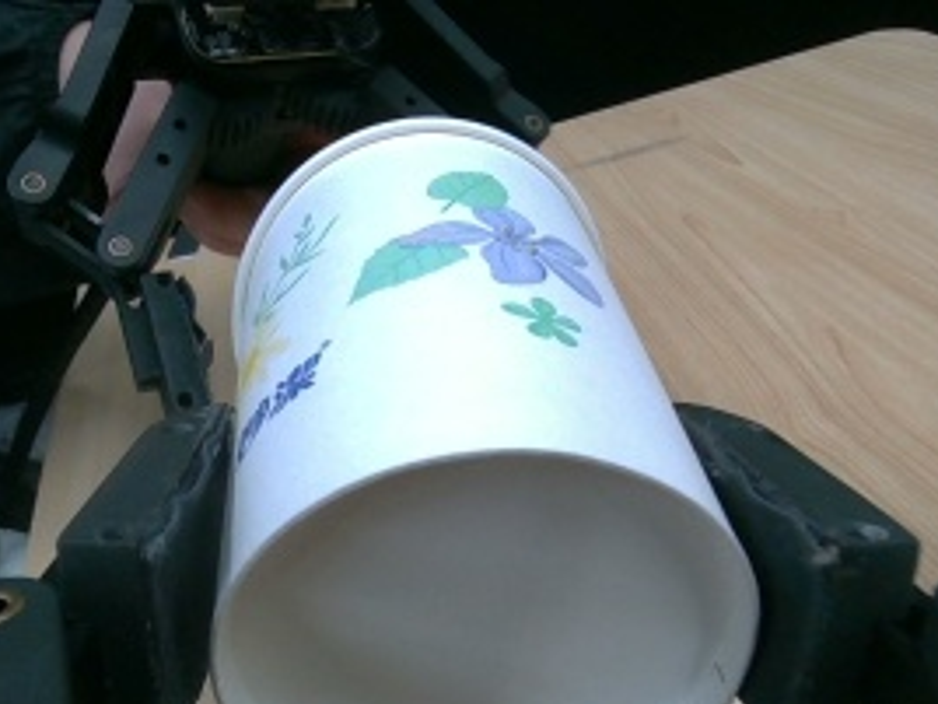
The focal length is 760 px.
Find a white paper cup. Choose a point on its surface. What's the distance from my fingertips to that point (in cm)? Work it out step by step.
Where the fingertips would meet: at (446, 478), depth ≈ 11.2 cm
White paper cup: at (488, 604), depth ≈ 7.3 cm
Ahead = object depth - fingertip depth = 7.3 - 11.2 = -3.9 cm
Right of the fingertips ≈ 0.1 cm
Down from the fingertips ≈ 0.9 cm
Distance = sqrt(ahead^2 + right^2 + down^2) = sqrt((-3.9)^2 + 0.1^2 + 0.9^2) = 4.0 cm
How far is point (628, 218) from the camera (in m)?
0.41
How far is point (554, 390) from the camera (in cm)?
7.0
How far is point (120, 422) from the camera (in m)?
0.38
